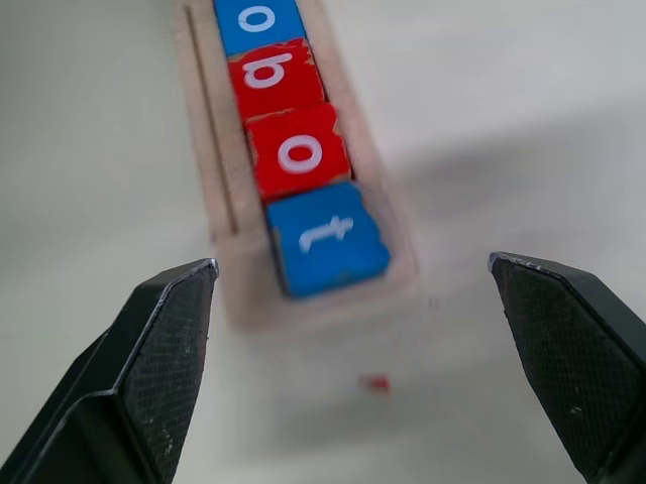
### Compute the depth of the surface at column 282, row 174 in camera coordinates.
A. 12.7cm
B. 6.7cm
A

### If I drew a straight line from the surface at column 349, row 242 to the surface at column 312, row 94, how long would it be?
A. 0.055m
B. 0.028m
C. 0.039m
A

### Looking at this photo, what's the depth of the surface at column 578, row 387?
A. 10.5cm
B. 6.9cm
B

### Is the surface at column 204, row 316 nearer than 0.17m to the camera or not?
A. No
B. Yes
B

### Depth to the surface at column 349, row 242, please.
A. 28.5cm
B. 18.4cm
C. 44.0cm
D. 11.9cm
D

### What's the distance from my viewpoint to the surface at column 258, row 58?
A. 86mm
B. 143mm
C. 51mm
B

